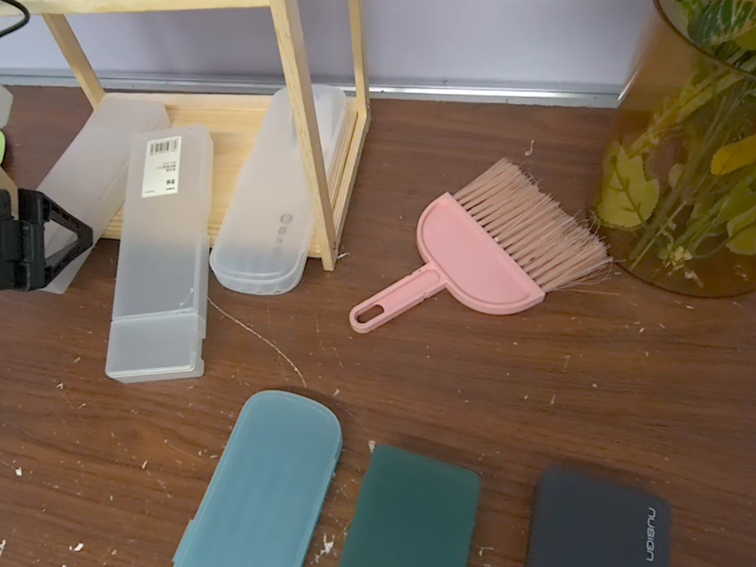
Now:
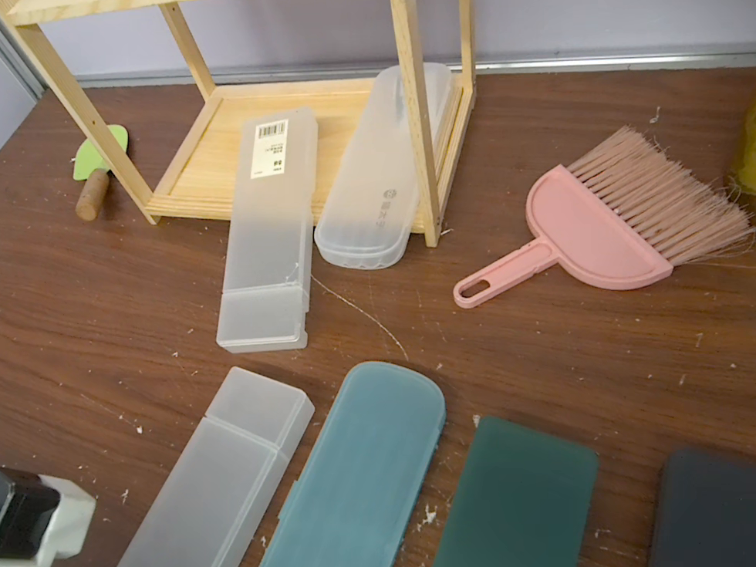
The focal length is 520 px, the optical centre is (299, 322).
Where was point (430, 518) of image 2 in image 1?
[328, 547]
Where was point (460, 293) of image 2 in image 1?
[356, 318]
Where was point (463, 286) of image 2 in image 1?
[358, 311]
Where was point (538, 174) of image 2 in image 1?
[428, 201]
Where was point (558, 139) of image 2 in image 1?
[445, 166]
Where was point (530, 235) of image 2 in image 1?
[420, 261]
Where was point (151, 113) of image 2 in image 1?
[31, 117]
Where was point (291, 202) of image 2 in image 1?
[185, 224]
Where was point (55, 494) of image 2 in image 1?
moved
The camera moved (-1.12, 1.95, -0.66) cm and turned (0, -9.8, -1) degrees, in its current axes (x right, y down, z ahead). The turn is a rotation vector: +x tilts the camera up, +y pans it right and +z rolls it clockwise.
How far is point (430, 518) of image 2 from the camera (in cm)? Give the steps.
Match in image 1: (328, 547)
Lens distortion: small, but non-square pixels can throw off triangulation
Estimated depth ≈ 33.5 cm
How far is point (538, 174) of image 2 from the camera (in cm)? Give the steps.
Match in image 1: (428, 201)
Lens distortion: small, but non-square pixels can throw off triangulation
Estimated depth ≈ 45.2 cm
